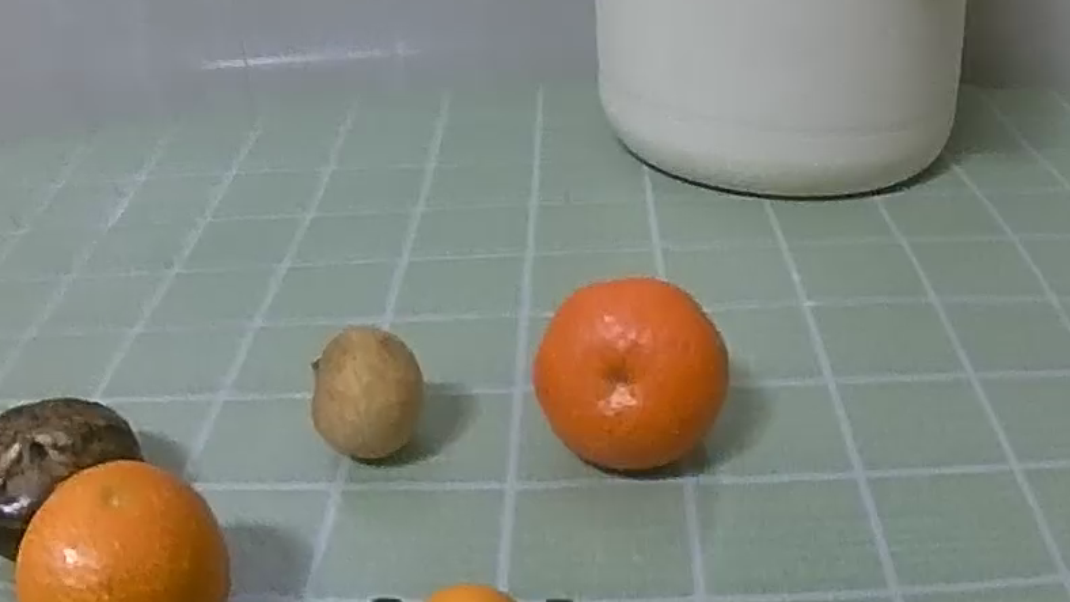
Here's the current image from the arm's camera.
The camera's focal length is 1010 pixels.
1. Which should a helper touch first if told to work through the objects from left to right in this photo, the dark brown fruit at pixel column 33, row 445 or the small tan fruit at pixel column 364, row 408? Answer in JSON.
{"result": "the dark brown fruit"}
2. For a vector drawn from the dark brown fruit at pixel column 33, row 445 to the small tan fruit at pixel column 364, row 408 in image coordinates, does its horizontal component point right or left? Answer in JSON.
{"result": "right"}
